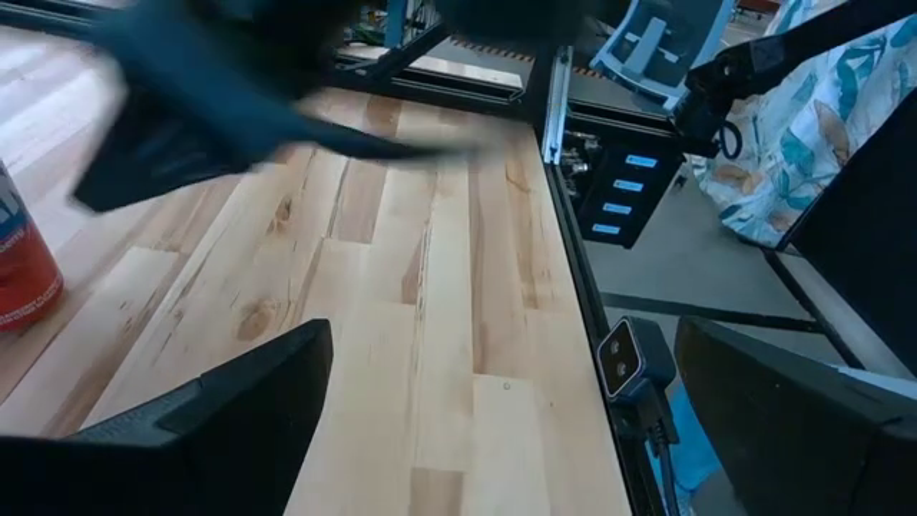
> fingertips to the can at x=22, y=265 under 50 cm? Write 1 for yes and 0 for no.
1
